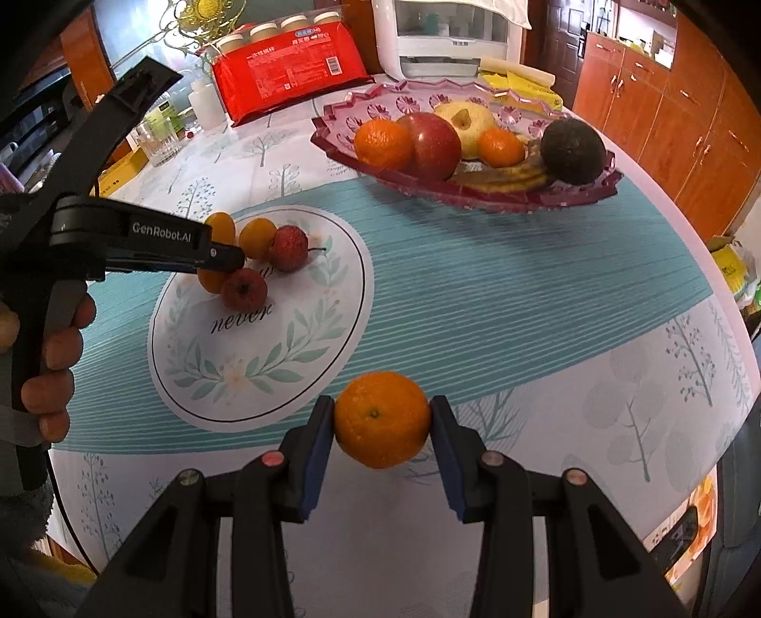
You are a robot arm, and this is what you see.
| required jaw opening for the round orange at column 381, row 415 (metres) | 0.037 |
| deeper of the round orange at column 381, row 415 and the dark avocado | dark avocado |
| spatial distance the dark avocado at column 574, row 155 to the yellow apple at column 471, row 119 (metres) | 0.116 |
